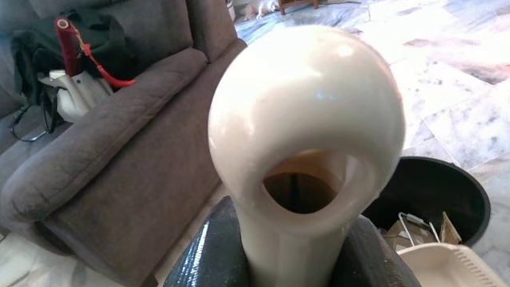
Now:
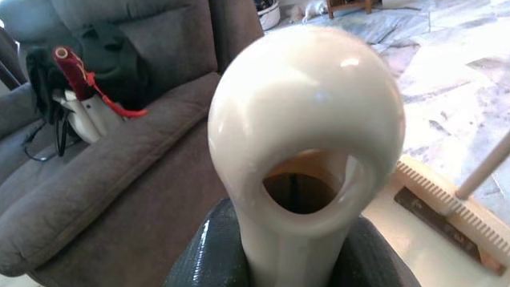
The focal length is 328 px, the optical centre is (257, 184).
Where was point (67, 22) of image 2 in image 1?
[41, 11]
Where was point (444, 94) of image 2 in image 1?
hidden
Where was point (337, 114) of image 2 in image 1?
moved
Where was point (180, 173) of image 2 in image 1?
[170, 134]
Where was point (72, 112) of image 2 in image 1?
[61, 89]
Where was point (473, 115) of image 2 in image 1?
[410, 83]
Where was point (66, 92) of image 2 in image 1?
[52, 72]
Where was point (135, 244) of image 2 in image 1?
[136, 197]
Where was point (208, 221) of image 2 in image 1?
on the gripper
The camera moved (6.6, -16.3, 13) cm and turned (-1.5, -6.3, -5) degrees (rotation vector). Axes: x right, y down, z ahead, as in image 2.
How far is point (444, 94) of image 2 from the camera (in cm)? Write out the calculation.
Same point in image 1: hidden, so can't triangulate
Depth by eye: about 135.0 cm
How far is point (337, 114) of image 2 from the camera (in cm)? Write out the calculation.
Same point in image 1: it moved, so can't triangulate
Depth by eye: about 6.6 cm
